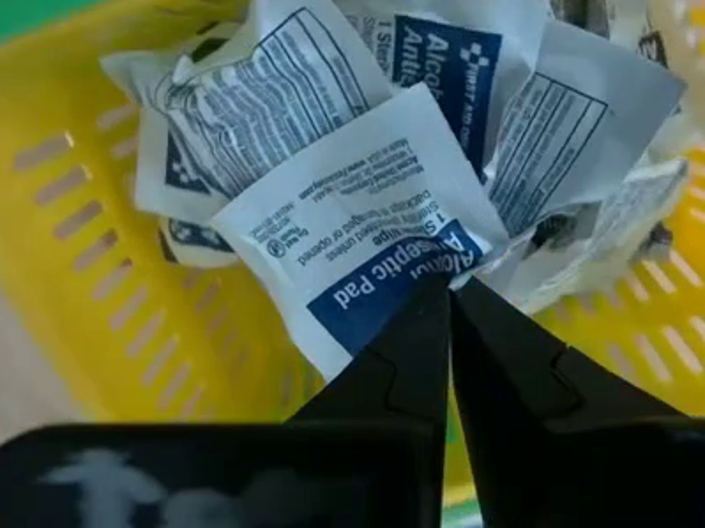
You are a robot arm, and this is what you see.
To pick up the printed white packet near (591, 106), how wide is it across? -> 2.3 cm
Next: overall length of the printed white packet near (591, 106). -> 3.3 cm
